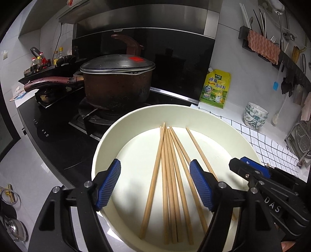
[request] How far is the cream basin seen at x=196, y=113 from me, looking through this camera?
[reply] 10.6 inches.
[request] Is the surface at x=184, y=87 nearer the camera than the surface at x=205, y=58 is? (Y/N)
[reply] N.
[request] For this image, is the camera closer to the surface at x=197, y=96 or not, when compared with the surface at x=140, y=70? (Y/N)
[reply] N.
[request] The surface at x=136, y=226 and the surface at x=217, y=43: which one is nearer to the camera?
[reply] Closer: the surface at x=136, y=226
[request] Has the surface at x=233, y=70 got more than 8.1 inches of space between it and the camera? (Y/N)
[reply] Y.
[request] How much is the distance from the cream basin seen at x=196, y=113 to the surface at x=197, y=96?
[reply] Somewhere around 9.9 inches.
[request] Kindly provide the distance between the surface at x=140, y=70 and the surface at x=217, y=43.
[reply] ~17.0 inches
